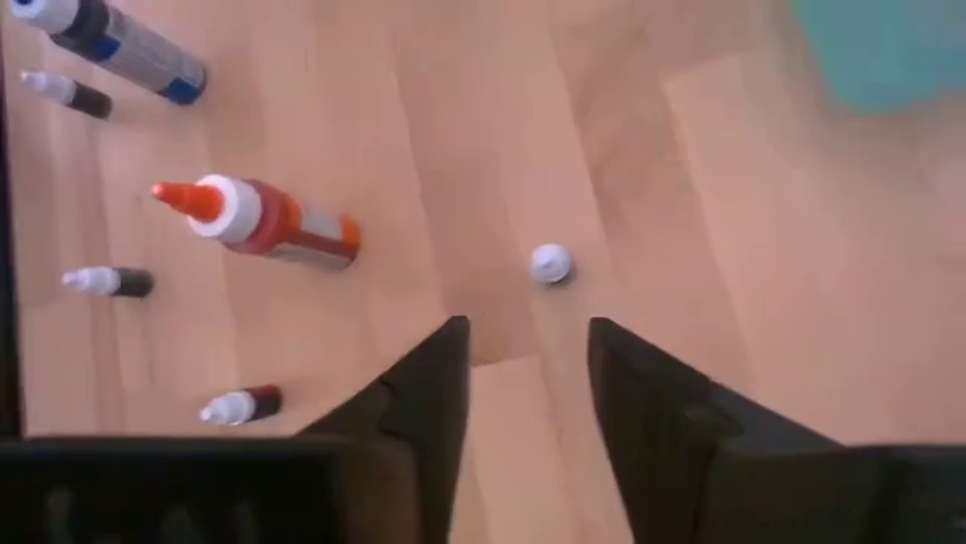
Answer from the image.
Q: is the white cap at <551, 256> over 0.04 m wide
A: No
